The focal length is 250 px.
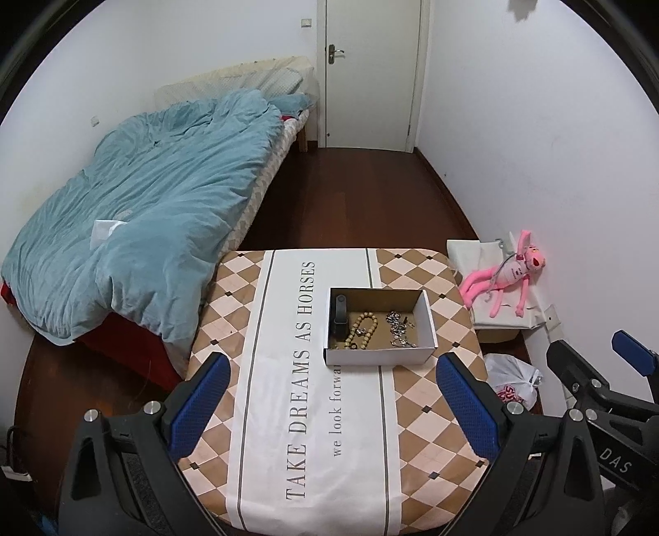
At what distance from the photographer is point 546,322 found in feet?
2.24

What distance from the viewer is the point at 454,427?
337 millimetres

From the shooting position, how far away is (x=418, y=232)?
137.6 cm

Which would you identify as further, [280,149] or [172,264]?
[280,149]

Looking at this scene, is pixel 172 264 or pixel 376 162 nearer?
pixel 172 264

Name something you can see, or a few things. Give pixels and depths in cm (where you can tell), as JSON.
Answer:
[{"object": "closed door", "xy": [371, 70], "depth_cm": 158.6}, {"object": "blue duvet", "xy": [144, 206]}, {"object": "black band", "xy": [340, 316]}, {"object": "checked cloth", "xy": [428, 396], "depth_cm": 38.1}, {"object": "silver chain", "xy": [398, 328]}, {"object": "plastic bag", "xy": [515, 379], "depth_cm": 63.6}]

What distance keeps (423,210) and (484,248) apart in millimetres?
656

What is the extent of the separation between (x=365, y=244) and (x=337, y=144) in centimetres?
143.9

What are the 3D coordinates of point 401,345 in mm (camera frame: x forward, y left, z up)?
(445, -130, -120)

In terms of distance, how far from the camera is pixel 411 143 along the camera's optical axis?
6.969 ft

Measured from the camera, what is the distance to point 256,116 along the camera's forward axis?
3.663ft

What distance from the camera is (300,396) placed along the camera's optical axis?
0.39 m

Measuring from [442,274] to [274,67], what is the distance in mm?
2086

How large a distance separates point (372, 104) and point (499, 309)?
200.0cm

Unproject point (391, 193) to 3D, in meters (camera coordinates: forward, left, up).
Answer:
(1.646, -0.412, 0.600)

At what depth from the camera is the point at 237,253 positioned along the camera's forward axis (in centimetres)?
60.3

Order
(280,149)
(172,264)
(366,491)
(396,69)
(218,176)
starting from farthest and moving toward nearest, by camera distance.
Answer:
(396,69) > (280,149) > (218,176) > (172,264) > (366,491)

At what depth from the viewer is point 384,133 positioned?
2069 mm
